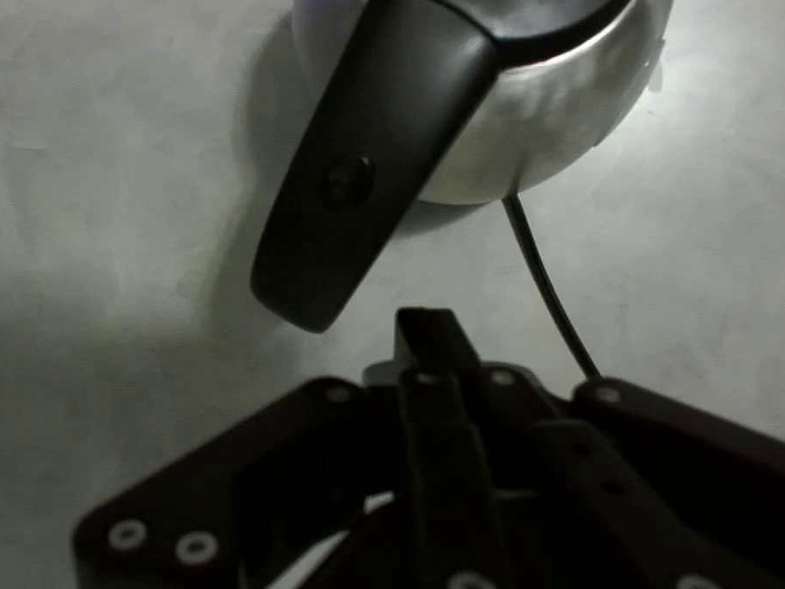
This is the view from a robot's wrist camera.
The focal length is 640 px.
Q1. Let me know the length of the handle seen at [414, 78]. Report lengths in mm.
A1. close to 111 millimeters

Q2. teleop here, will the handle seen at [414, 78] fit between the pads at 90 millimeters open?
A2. Yes

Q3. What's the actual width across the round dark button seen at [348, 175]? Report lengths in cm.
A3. About 1.5 centimeters across.

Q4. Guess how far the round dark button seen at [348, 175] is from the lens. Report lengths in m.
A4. Looks like 0.180 meters.

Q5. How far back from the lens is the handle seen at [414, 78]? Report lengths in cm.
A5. The handle seen at [414, 78] sits about 17.3 centimeters away.

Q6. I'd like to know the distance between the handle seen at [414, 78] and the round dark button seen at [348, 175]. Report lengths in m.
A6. 0.032 meters

